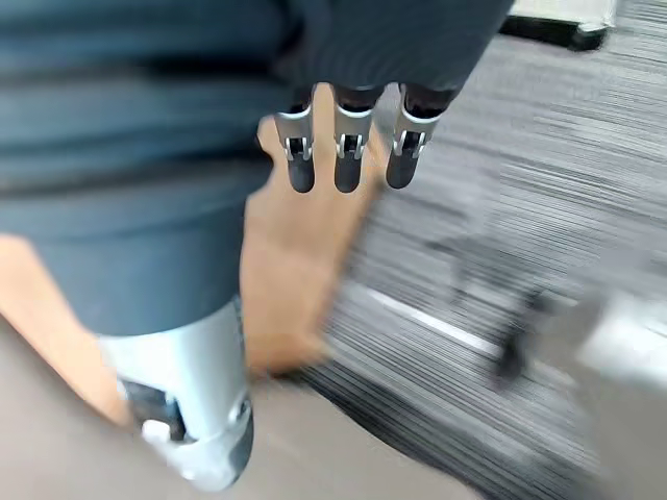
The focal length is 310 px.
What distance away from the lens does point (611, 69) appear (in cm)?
56.5

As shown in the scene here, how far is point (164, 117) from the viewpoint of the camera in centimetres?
4.7

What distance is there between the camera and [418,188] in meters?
0.678

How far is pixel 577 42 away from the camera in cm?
58.3

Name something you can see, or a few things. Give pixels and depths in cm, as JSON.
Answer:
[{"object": "carpet", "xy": [583, 134], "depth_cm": 57.3}]

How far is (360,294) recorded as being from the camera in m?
0.701

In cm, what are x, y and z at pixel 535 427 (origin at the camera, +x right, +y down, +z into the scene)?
(36.1, 28.5, 53.7)

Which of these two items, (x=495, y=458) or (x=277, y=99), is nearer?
(x=277, y=99)

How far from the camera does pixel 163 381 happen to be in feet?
0.274

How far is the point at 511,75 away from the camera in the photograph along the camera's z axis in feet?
2.068

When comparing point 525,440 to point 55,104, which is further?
point 525,440

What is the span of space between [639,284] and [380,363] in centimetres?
46.9

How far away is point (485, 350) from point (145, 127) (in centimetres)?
65.9

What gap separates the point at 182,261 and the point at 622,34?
0.871 metres

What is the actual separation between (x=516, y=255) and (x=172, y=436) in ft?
2.097

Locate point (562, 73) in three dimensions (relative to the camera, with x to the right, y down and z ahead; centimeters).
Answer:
(45.4, -36.1, 59.5)

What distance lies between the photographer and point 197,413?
0.299 feet

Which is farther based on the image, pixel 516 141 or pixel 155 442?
pixel 516 141
